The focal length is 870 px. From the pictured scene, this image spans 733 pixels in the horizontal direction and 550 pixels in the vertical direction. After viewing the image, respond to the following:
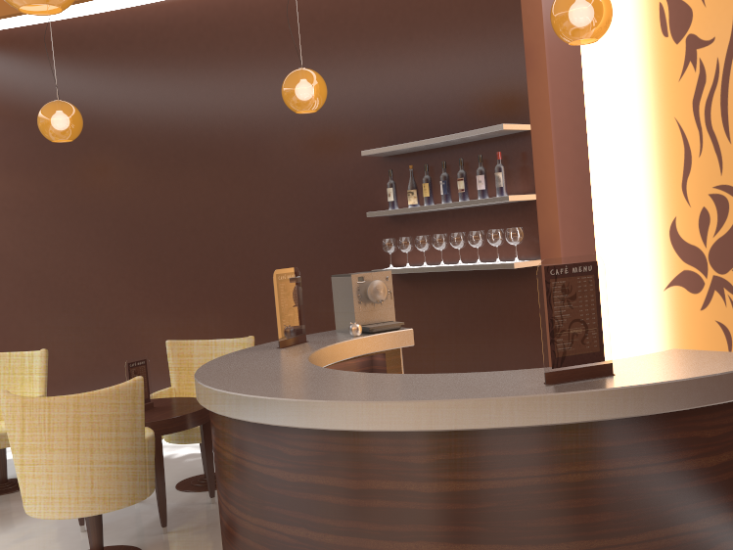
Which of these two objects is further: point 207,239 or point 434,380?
point 207,239

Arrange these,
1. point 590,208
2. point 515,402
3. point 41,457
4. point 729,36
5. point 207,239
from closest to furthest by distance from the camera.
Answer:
1. point 515,402
2. point 41,457
3. point 729,36
4. point 590,208
5. point 207,239

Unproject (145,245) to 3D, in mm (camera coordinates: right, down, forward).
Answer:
(-1928, -261, 7684)

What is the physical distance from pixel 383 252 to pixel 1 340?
393cm

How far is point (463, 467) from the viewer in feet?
9.15

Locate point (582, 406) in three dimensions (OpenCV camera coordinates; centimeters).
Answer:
(68, 41, 268)

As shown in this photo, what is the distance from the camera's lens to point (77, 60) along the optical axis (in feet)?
25.5

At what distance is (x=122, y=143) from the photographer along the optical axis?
25.2 ft

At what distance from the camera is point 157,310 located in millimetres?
7686

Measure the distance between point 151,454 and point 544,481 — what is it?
2.66m

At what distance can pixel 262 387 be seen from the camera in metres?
3.34

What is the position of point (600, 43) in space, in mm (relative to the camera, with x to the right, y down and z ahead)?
(1625, -1609, 5964)

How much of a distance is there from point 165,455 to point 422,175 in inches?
125

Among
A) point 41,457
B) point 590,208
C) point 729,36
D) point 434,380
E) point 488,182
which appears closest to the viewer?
point 434,380

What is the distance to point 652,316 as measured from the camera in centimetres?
576

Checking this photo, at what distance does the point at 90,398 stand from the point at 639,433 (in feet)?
9.21

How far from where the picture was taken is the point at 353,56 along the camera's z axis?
659 cm

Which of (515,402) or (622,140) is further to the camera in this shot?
(622,140)

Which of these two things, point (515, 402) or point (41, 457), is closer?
point (515, 402)

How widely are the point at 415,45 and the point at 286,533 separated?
13.2 ft

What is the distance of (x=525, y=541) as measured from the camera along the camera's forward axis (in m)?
2.76

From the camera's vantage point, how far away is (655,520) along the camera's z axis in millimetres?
2764

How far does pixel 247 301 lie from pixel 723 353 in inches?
188
